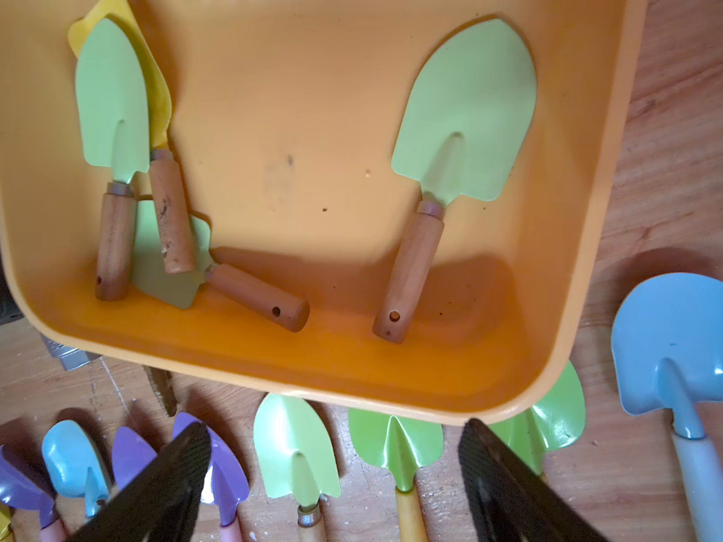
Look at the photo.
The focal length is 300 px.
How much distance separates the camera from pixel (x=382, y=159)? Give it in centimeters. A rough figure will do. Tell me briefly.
In this image, the depth of pixel (x=382, y=159) is roughly 21 cm.
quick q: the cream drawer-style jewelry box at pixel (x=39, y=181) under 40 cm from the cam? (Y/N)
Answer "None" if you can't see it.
None
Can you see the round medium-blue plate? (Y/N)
N
